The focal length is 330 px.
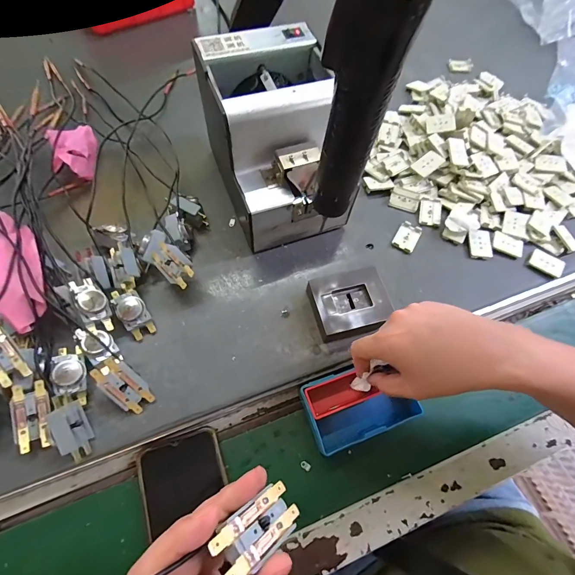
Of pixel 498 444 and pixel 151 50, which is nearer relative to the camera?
pixel 498 444

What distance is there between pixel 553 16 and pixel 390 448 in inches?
30.58

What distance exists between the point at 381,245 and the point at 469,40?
48.4cm

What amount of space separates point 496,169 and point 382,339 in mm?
336

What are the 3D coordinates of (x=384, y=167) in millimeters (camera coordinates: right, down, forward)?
(131, -161, 443)

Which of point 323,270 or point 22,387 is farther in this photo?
point 323,270

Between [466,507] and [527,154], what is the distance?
473mm

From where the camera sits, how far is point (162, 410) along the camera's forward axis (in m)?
0.32

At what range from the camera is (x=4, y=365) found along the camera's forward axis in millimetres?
287

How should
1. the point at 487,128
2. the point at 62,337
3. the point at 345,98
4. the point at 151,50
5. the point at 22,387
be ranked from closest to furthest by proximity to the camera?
1. the point at 345,98
2. the point at 22,387
3. the point at 62,337
4. the point at 487,128
5. the point at 151,50

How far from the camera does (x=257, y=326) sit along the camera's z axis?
1.192 feet

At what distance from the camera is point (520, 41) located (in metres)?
0.59

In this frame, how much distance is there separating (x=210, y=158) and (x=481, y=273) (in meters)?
0.37

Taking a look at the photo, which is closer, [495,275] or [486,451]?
[486,451]

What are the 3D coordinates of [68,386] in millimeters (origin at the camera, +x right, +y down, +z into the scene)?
(-204, 92, 307)

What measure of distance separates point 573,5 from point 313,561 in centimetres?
91.2

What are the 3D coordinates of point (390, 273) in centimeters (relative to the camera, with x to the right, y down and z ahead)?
(12.4, -1.7, 39.8)

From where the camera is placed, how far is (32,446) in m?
0.29

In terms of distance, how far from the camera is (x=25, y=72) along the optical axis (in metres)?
0.55

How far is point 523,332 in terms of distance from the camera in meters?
0.25

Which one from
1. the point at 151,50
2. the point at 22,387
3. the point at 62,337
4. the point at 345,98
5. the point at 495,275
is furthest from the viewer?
the point at 151,50

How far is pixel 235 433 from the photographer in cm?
34.5

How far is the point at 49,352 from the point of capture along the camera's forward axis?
1.045 feet
